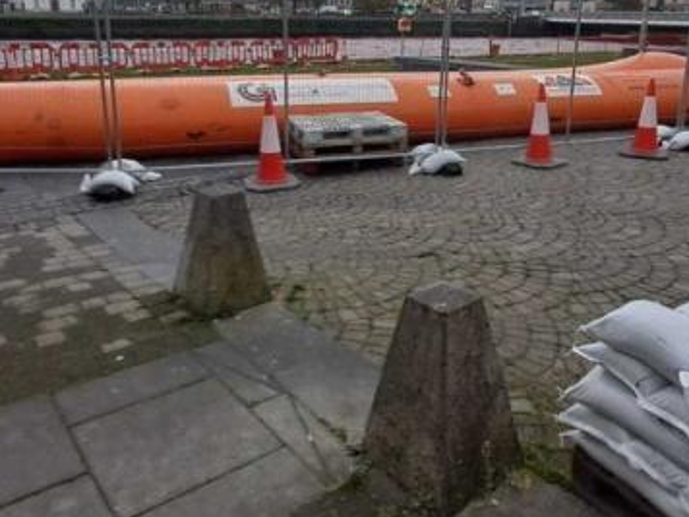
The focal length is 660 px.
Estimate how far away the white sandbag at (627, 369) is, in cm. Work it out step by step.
Endpoints: (571, 348), (671, 383)
Actual size ≈ 35.6 cm
Size in the image = √((671 − 571)² + (383 − 348)²) = 106 px
Distance from the camera = focal length × actual size ÷ size in the image = 660 × 35.6 ÷ 106 = 221.7 cm
